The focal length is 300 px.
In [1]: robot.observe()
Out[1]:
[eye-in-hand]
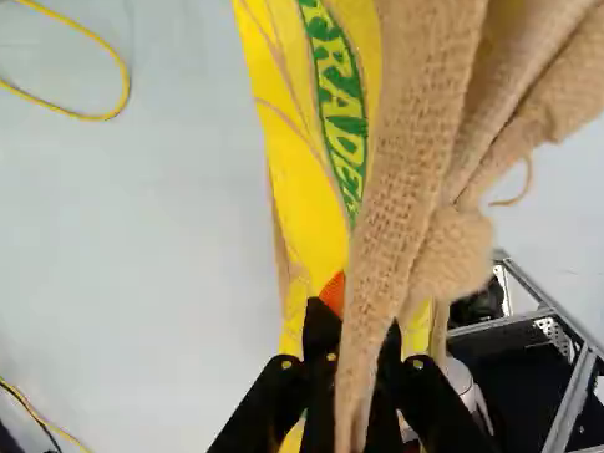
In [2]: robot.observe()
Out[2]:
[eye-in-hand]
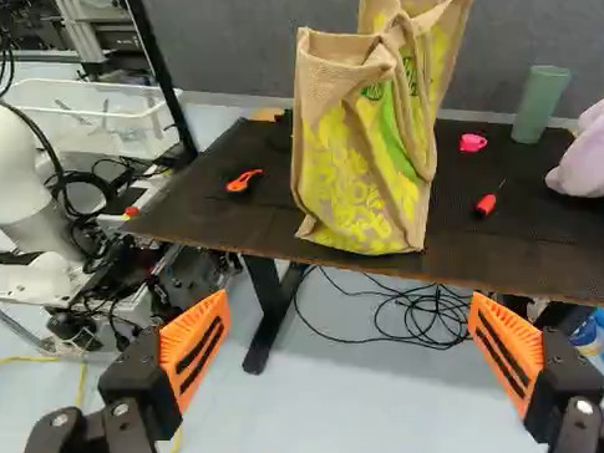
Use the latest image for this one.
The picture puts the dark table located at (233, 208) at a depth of 61.5 cm.
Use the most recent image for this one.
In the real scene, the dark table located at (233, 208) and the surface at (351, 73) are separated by 37.4 cm, point to point.
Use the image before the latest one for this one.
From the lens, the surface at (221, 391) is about 108.2 cm away.
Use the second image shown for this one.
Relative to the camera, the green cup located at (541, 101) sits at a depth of 63.4 cm.
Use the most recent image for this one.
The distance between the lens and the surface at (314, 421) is 86.2 cm.
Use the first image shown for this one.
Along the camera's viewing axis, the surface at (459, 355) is 50.4 cm out.
